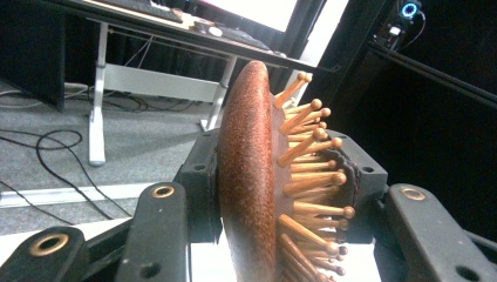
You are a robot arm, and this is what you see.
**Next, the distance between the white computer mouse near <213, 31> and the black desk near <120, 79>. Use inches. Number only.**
27.0

